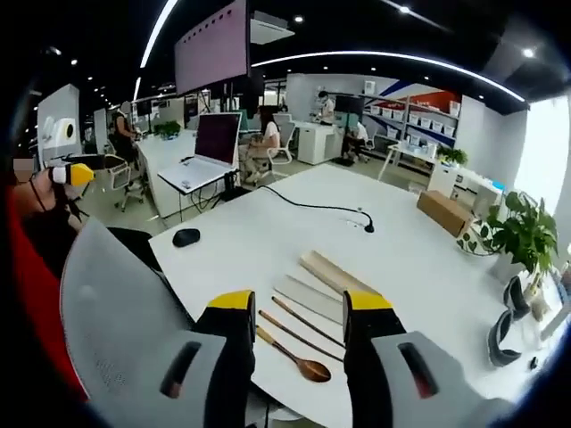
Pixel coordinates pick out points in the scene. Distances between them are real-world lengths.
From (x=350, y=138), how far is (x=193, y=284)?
4.583m

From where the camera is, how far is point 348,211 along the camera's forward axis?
76.7 centimetres

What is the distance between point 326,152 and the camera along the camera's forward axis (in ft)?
14.148

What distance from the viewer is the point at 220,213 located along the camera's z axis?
2.285ft

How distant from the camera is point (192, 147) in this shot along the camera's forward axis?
2.015m

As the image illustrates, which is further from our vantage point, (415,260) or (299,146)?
(299,146)

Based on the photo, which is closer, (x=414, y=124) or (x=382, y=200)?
(x=382, y=200)

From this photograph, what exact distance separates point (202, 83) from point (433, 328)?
45.64 inches

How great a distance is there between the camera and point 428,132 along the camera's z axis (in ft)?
13.285

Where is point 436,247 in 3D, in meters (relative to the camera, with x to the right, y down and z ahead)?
(0.548, 0.150, 0.568)

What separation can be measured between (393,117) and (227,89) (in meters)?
5.556

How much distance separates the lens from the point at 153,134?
129.05 inches

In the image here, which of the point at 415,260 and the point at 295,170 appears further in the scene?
the point at 295,170

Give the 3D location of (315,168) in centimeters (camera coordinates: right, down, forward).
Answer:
(13.5, -26.2, 122.4)

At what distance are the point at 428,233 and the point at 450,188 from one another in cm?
232.0

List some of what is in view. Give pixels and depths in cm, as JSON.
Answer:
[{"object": "open cutlery case", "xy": [308, 296], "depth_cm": 41.0}, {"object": "wooden spoon", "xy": [294, 358], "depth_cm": 27.1}]

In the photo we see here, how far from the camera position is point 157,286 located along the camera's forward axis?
1.155 feet

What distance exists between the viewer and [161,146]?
213.0 cm
